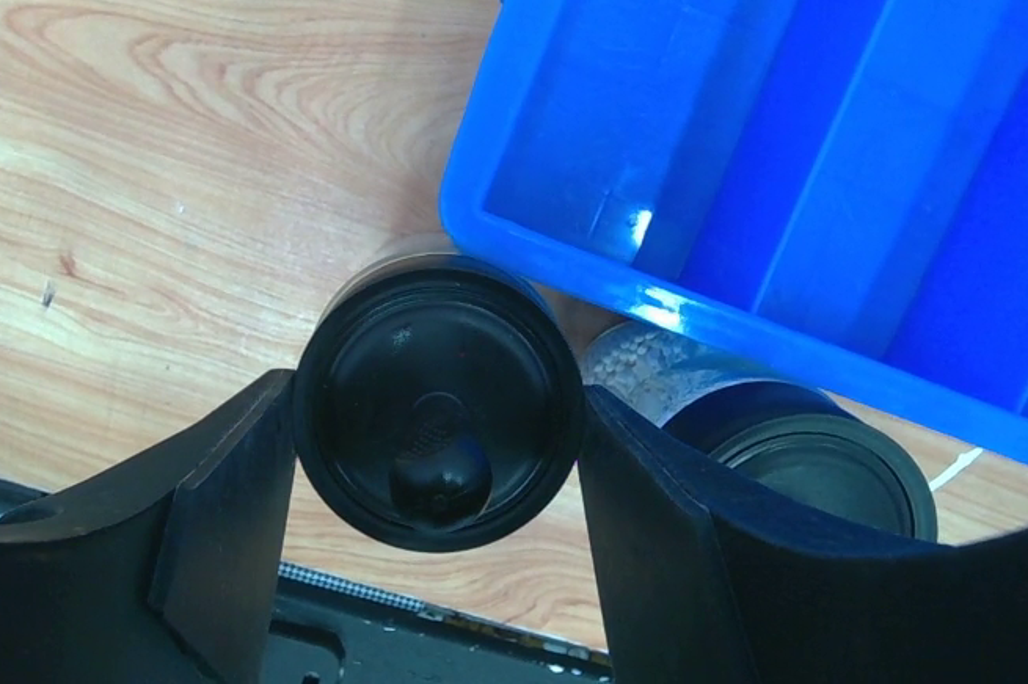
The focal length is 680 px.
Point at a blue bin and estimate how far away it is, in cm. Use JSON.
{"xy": [768, 345], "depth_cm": 16.4}
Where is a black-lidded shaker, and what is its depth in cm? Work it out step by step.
Pixel: (438, 386)
Endpoints: (379, 539), (501, 271)
Size in pixels = √((501 - 379)² + (539 - 271)²) = 294 px
True size ≈ 6.1 cm
Depth = focal length · true size / size in pixels = 680 · 6.1 / 294 = 14.1 cm
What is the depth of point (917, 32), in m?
0.230
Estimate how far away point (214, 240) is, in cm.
24.1
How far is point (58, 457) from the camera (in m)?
0.254
